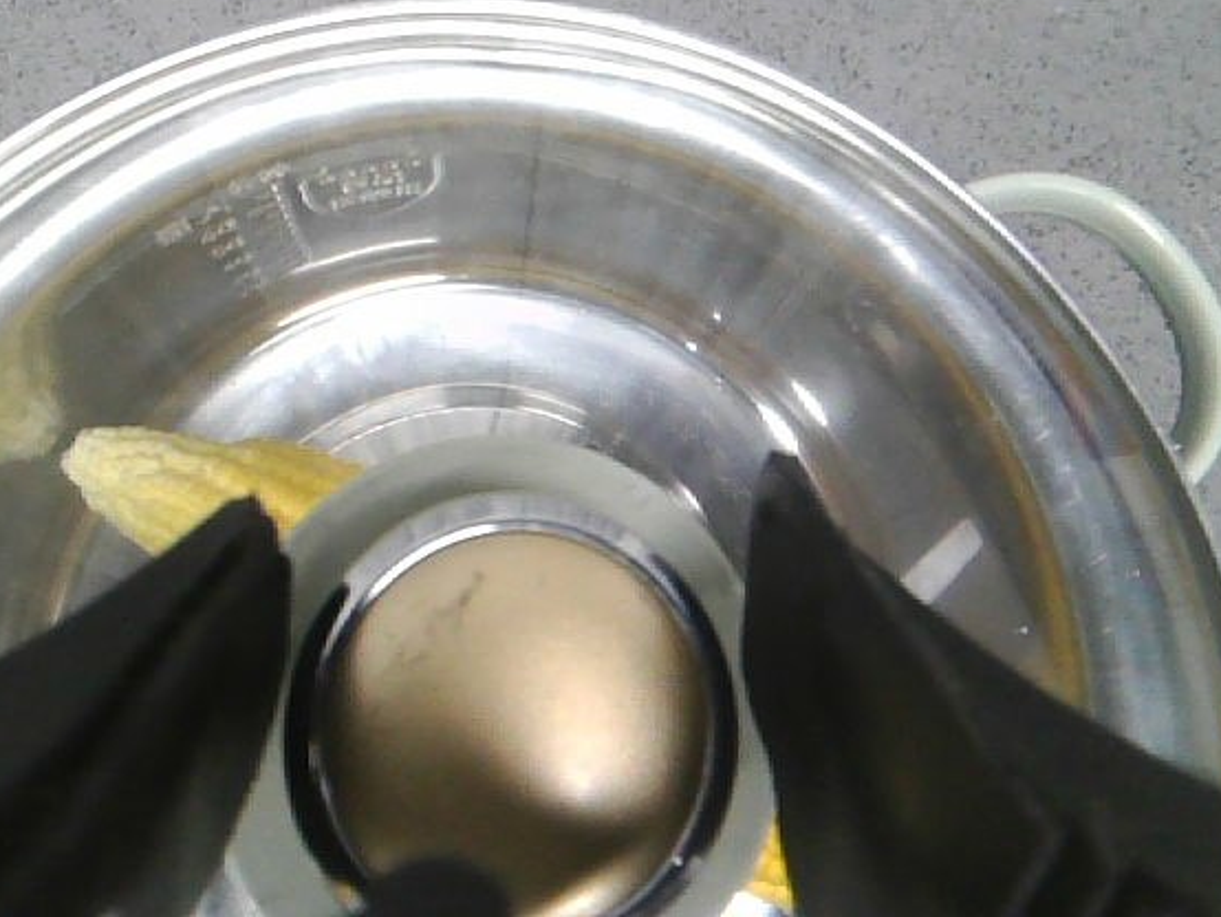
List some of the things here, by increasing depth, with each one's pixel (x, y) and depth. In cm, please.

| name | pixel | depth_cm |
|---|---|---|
| yellow corn cob | [770, 882] | 11.7 |
| yellow corn cob | [153, 486] | 22.0 |

